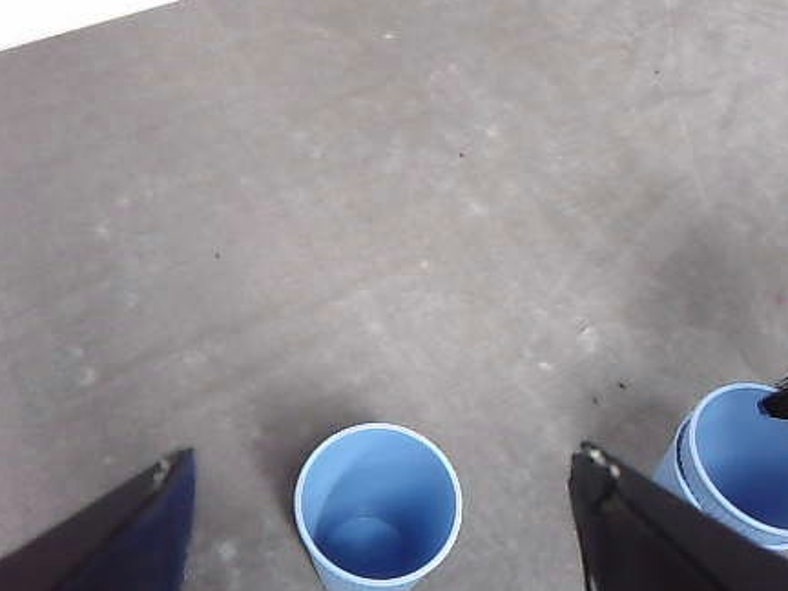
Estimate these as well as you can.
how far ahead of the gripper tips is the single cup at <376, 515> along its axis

approx. 12.4 inches

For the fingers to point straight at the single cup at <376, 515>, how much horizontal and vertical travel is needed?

0.2 inches left, 8.9 inches down

